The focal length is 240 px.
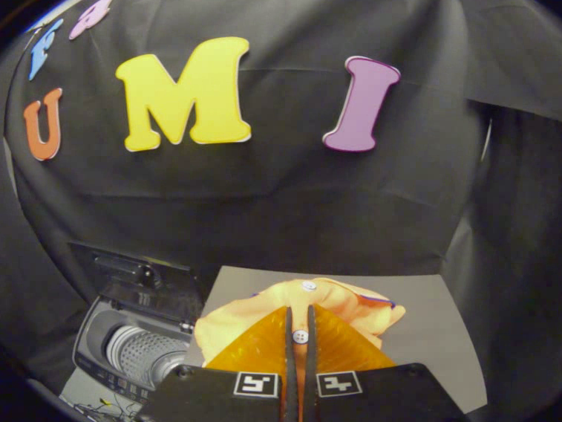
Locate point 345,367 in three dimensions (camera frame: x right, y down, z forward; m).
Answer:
(0.023, 0.070, 0.071)

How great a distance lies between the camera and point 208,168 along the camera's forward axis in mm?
601

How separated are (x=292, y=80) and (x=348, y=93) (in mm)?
130

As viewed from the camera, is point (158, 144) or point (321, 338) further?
point (158, 144)

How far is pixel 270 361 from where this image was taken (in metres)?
0.08

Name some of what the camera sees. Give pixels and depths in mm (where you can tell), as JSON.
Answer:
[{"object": "table", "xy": [438, 343], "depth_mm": 209}, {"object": "orange garment", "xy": [341, 310]}, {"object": "washing machine", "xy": [137, 354]}, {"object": "small white button", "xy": [301, 336], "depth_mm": 104}, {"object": "black cloth wall", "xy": [282, 195], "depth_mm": 631}]

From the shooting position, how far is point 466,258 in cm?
54.3

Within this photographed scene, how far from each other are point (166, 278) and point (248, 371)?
0.38 m

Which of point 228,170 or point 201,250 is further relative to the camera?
point 201,250

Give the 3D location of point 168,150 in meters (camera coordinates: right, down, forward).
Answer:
(-0.304, -0.184, 0.573)

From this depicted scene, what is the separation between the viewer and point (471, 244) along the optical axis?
526 mm

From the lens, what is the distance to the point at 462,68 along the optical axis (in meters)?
0.36

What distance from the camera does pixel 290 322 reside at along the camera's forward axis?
11.4 cm

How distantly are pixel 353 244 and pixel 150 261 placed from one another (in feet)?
1.79

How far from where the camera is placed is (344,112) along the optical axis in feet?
1.60

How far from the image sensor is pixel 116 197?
0.68m

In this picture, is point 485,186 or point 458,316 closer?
point 458,316

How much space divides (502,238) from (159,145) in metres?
0.95
